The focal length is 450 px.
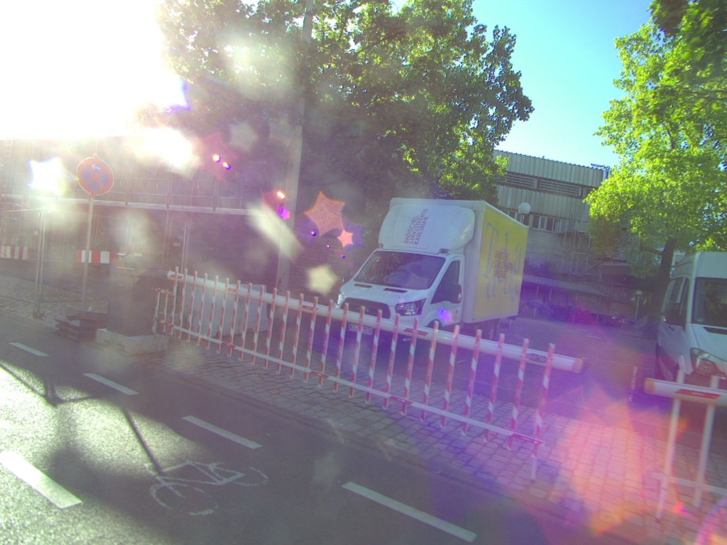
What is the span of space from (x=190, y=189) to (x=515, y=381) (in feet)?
51.3

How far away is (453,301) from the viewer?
27.0ft

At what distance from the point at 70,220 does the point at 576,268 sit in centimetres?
4171

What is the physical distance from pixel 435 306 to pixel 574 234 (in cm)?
4098

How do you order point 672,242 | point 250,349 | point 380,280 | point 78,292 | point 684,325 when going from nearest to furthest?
point 684,325 → point 250,349 → point 380,280 → point 78,292 → point 672,242

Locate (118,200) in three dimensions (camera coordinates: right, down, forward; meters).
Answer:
(-11.12, -3.12, 20.79)

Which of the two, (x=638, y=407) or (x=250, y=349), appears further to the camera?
(x=250, y=349)

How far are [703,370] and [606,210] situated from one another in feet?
53.2

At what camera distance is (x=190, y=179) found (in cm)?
1886

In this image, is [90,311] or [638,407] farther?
[90,311]

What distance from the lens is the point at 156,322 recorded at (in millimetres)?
6979

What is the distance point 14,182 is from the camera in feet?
81.8

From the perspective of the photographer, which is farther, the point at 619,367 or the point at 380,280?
the point at 619,367

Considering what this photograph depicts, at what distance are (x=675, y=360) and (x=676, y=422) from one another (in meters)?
1.11

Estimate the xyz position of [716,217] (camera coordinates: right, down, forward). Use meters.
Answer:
(14.86, -2.22, 18.56)

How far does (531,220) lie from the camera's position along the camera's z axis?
45.9m

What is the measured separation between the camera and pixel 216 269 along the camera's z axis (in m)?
13.0

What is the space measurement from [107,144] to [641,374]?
864 inches

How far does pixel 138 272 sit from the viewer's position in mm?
6745

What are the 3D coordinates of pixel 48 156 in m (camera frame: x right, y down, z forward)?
(-16.15, -5.72, 23.60)

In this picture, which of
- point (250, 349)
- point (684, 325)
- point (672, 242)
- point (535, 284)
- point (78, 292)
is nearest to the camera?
point (684, 325)

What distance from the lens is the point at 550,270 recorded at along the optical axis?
38772 mm

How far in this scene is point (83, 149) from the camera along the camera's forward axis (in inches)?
877
